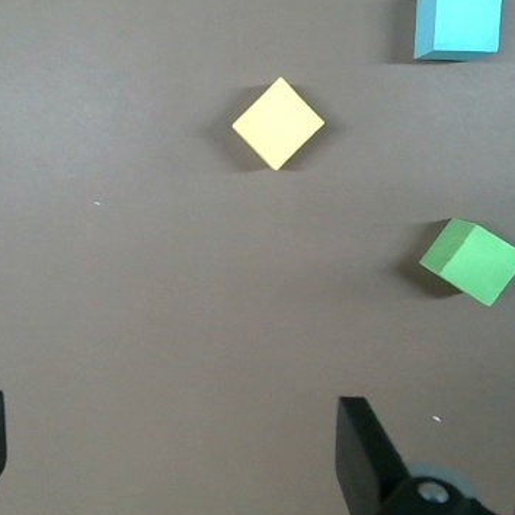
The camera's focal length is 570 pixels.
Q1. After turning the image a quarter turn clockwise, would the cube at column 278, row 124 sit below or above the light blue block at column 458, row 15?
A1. Above

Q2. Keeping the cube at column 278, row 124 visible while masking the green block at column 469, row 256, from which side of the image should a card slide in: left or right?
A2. Right

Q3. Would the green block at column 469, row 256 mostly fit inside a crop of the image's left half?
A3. No

